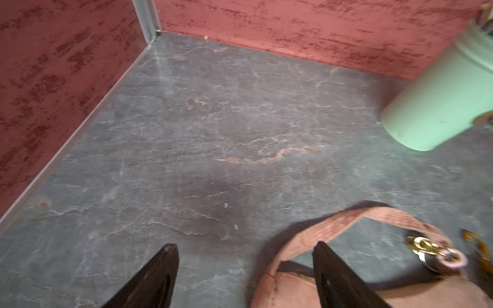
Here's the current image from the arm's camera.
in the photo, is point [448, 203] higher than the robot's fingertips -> Yes.
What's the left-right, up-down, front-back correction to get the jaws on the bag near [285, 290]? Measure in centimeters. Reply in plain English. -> It needs 4 cm right, 11 cm down and 4 cm forward.
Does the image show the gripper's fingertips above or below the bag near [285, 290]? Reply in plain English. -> In the image, the gripper's fingertips are above the bag near [285, 290].
